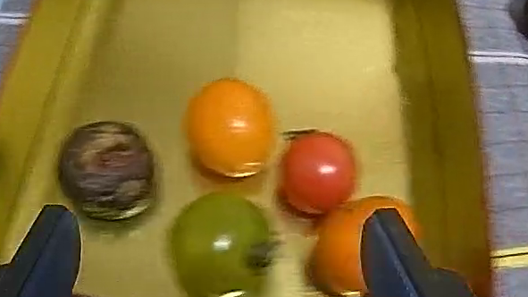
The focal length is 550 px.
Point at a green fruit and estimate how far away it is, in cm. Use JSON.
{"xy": [222, 250], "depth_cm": 17.4}
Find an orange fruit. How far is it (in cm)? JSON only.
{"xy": [227, 117], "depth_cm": 20.6}
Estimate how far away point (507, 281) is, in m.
0.188
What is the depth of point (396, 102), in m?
0.246
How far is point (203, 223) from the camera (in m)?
0.180
